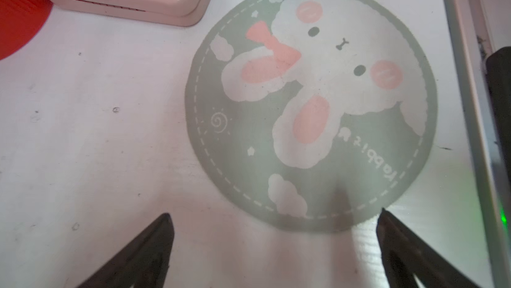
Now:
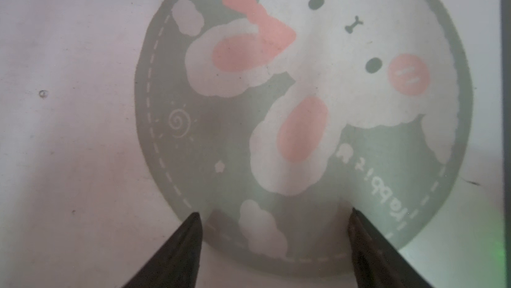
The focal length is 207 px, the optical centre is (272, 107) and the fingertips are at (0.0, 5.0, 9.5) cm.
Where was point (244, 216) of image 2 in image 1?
[272, 186]
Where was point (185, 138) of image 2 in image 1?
[224, 132]
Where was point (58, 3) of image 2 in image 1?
[128, 46]
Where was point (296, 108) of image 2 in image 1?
[305, 104]
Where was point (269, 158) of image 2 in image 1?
[288, 142]
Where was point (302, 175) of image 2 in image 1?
[314, 153]
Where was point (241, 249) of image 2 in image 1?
[270, 212]
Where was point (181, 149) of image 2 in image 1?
[221, 141]
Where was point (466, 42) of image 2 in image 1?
[426, 49]
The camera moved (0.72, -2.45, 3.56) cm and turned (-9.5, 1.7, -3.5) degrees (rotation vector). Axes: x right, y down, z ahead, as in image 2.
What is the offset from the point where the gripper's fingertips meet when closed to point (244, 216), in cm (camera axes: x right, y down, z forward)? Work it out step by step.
Match in image 1: (272, 186)
Lens distortion: small
Corrected for the turn = (272, 186) rotated by (9.5, -1.7, 3.5) degrees = (262, 148)
Parallax in y = 148 - 216 = -68 px
Pixels from centre = 148 - 107 = 41 px
Depth = (focal length * move down - pixels from centre * move ahead) / parallax = (207 * (-2.45) - 41 * 3.56) / (-68) = (-507.15 - 145.96) / (-68) = -653.11 / (-68) = 9.6 cm
Right of the camera ~ -1.3 cm
Down from the camera ~ 4.7 cm
Offset = (right, down, depth) - fingertips = (-1.3, 4.7, 9.6) - (0.0, 5.0, 9.5) = (-1.3, -0.3, 0.1) cm
Between the fingers? yes
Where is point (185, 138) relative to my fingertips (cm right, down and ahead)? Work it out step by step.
Match in image 1: (224, 132)
Lens distortion: small
Corrected for the turn = (224, 132) rotated by (9.5, -1.7, 3.5) degrees = (217, 94)
Parallax in y = 94 - 138 = -44 px
Pixels from centre = 94 - 107 = -13 px
Depth = (focal length * move down - pixels from centre * move ahead) / parallax = (207 * (-2.45) - (-13) * 3.56) / (-44) = (-507.15 - (-46.28)) / (-44) = -460.87 / (-44) = 10.5 cm
Right of the camera = (x - centre x) * depth / focal length = (185 - 272) * 10.5 / 207 = -4.4 cm
Down from the camera = (y - centre y) * depth / focal length = (138 - 107) * 10.5 / 207 = 1.6 cm
Offset = (right, down, depth) - fingertips = (-4.4, 1.6, 10.5) - (0.0, 5.0, 9.5) = (-4.4, -3.4, 1.0) cm
Between the fingers? no
